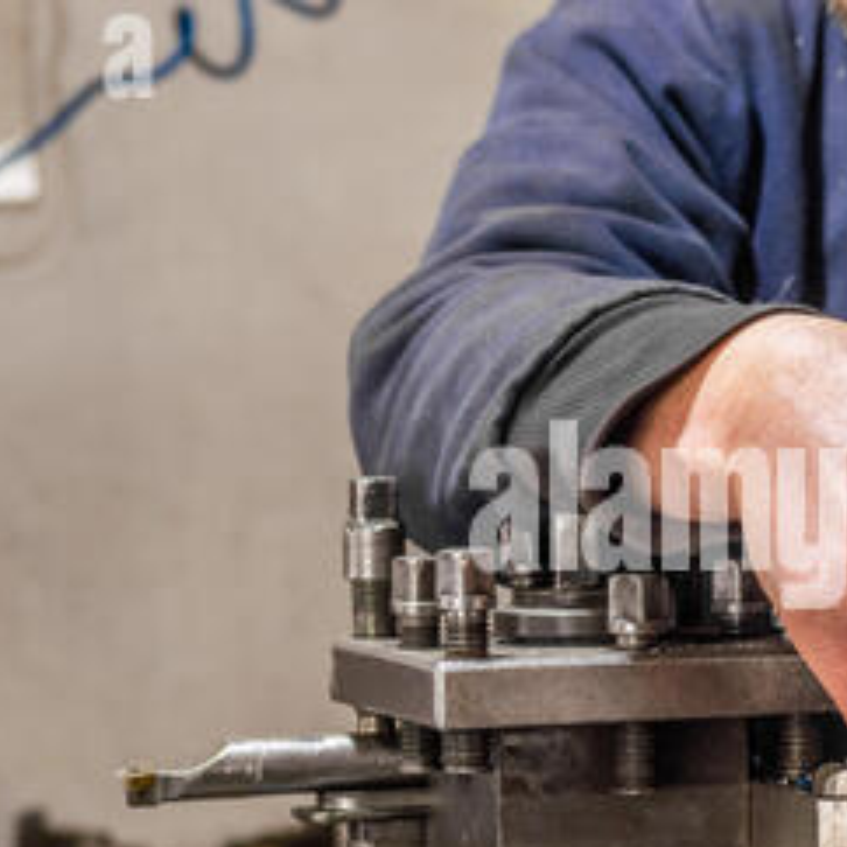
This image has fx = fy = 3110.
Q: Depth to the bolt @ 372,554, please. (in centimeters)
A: 121.5
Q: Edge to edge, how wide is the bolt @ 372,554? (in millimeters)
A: 21
